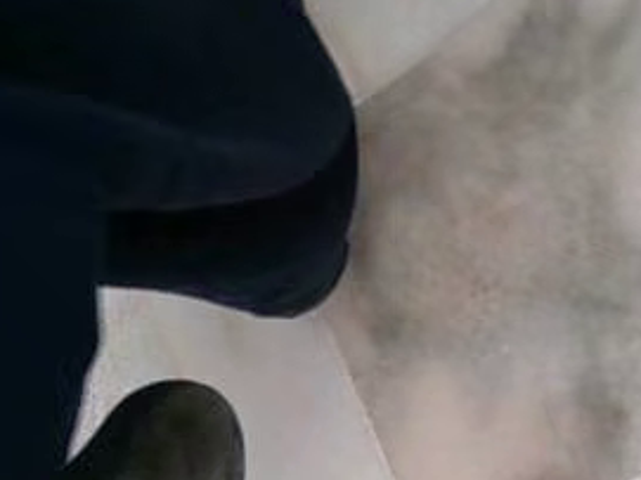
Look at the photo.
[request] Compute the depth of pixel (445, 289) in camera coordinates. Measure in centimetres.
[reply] About 62.1 cm.
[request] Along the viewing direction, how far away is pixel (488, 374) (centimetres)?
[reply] About 60.7 cm.
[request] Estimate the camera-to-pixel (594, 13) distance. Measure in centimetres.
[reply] About 62.3 cm.
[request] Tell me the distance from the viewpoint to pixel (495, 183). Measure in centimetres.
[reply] About 62.3 cm.
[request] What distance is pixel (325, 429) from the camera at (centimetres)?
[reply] About 63.1 cm.
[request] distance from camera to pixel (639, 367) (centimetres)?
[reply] About 58.2 cm.
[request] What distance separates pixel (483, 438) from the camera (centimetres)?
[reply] About 60.2 cm.
